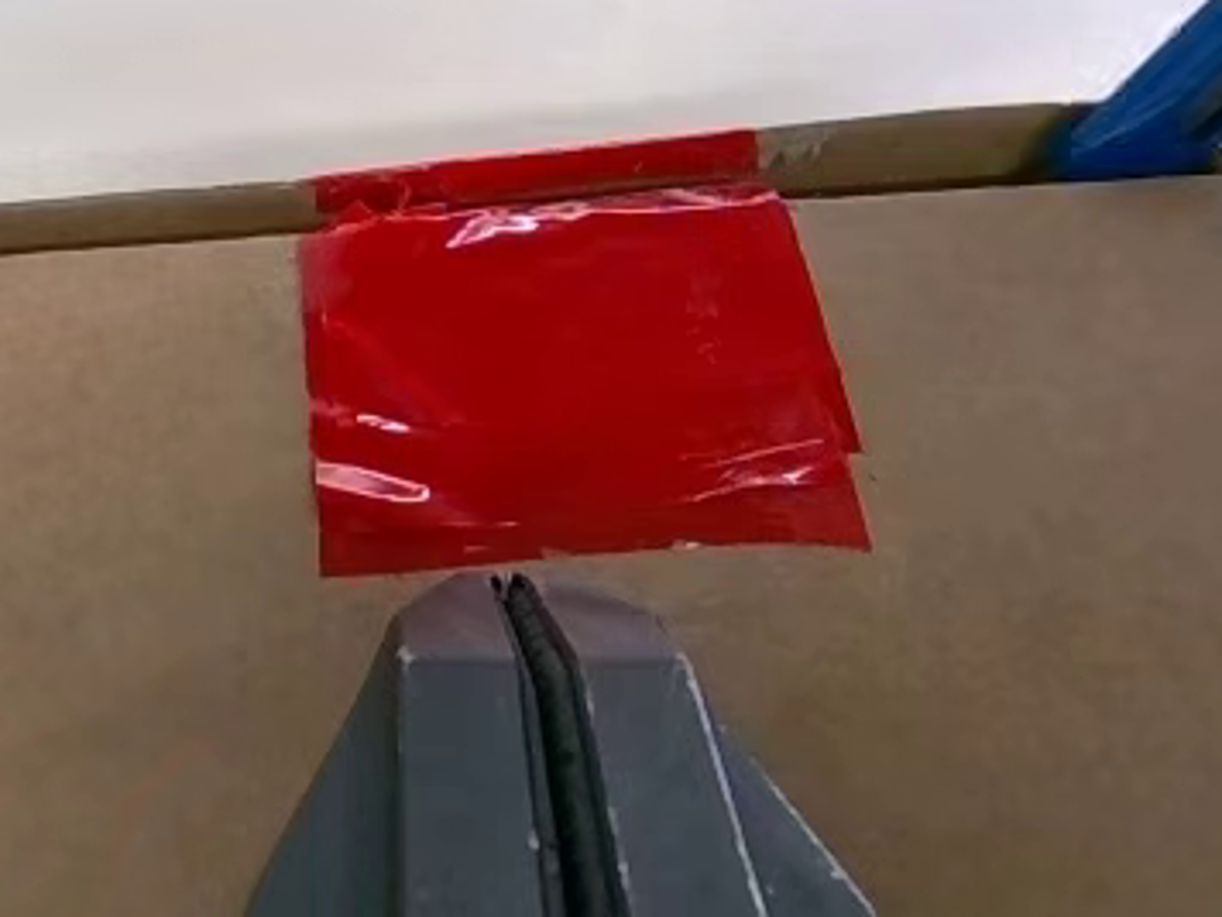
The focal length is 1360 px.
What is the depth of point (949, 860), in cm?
9.4
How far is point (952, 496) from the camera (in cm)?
11.2
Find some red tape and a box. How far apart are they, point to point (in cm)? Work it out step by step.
Red tape: at (574, 376), depth ≈ 12.0 cm
Box: at (1141, 722), depth ≈ 10.0 cm
Offset in the image plane ≈ 4.9 cm
Depth offset = 12.0 - 10.0 = 2.0 cm
Total distance = √(offset in the image plane² + depth offset²) = √(4.9² + 2.0²) = 5.3 cm
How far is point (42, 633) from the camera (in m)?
0.106
